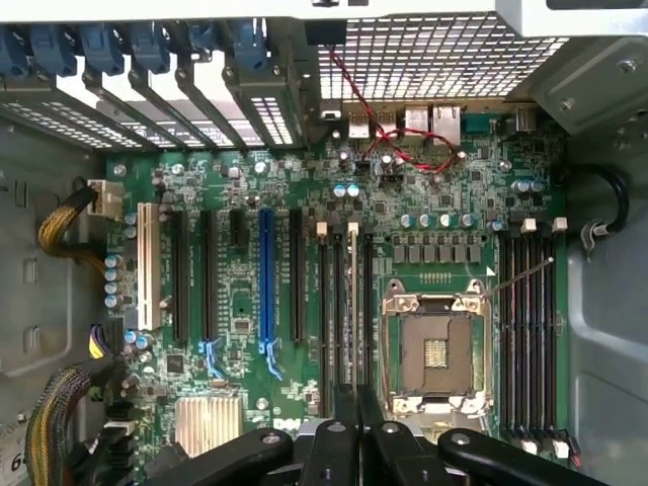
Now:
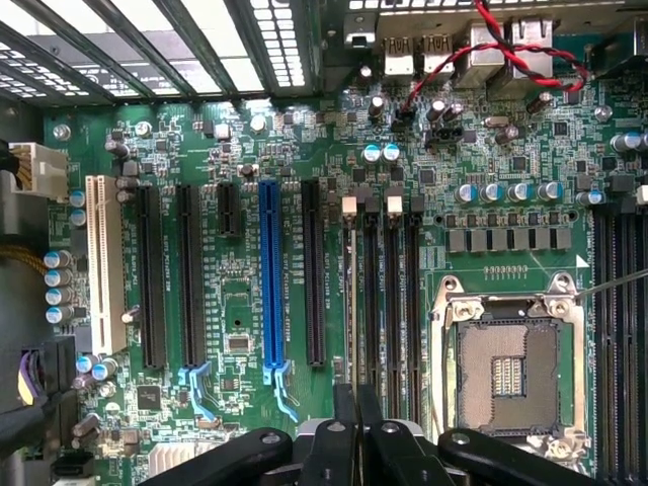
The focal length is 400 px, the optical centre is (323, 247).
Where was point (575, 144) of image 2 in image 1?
[486, 187]
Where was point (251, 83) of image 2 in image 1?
[254, 139]
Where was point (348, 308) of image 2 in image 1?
[321, 301]
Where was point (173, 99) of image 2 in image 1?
[199, 149]
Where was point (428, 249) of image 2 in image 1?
[380, 260]
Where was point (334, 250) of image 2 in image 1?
[312, 259]
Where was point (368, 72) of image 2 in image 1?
[337, 135]
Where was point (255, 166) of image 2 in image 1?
[257, 198]
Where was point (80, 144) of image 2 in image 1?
[132, 179]
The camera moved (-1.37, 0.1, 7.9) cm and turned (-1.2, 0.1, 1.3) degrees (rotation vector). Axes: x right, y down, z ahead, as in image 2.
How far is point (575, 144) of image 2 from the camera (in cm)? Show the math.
Same point in image 1: (486, 187)
Lens distortion: small
Without the rotation = (486, 187) rotated by (1.2, -0.1, -1.3) degrees = (484, 175)
Parallax in x = 484 − 575 = -91 px
Pixels from centre = 484 − 323 = 161 px
Depth = (focal length × move right − pixels from centre × move ahead) / parallax = (400 × (-1.37) − 161 × 7.9) / (-91) = (-548 − 1271.9) / (-91) = -1819.9 / (-91) = 20.0 cm
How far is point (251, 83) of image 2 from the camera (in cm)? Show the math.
Same point in image 1: (254, 139)
Lens distortion: small
Without the rotation = (254, 139) rotated by (1.2, -0.1, -1.3) degrees = (250, 132)
Parallax in y = 132 − 83 = 49 px
Pixels from centre = 132 − 247 = -115 px
Depth = (focal length × move down − pixels from centre × move ahead) / parallax = (400 × 0.1 − (-115) × 7.9) / 49 = (40 − (-908.5)) / 49 = 948.5 / 49 = 19.4 cm
